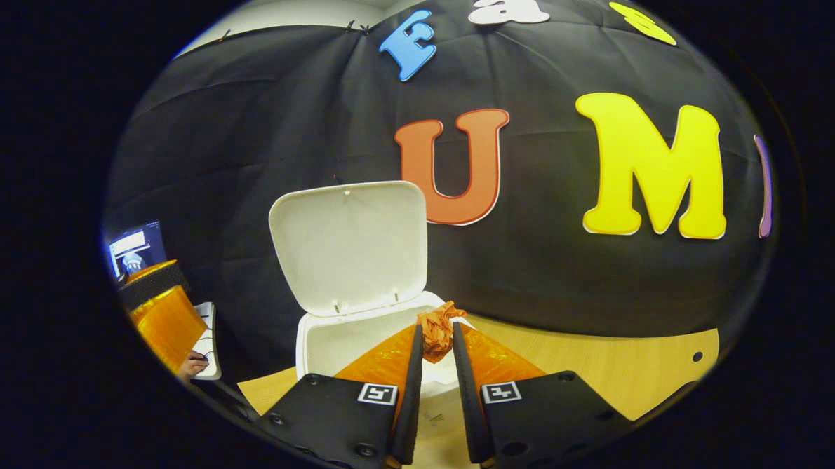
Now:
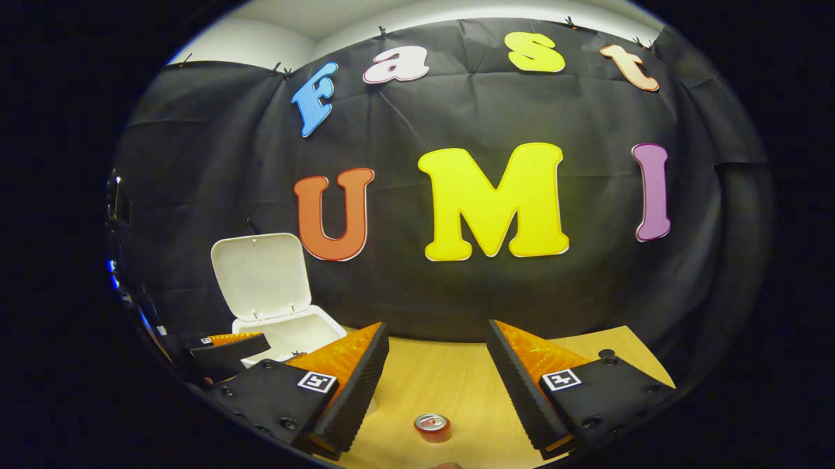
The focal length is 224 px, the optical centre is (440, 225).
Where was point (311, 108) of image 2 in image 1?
[408, 52]
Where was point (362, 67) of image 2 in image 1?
[461, 13]
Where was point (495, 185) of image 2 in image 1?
[668, 144]
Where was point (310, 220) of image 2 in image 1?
[418, 173]
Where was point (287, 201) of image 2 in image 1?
[385, 153]
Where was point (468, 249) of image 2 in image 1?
[637, 221]
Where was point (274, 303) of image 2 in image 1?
[367, 289]
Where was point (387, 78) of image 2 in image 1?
[502, 20]
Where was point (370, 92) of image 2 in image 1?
[484, 32]
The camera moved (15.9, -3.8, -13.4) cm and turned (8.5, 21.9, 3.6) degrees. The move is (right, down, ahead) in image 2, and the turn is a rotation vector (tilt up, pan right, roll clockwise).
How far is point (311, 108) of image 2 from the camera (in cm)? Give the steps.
Same point in image 1: (408, 52)
Lens distortion: too large to triangulate
Estimated depth ~ 66.4 cm
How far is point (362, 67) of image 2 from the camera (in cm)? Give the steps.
Same point in image 1: (461, 13)
Lens distortion: too large to triangulate
Estimated depth ~ 60.6 cm
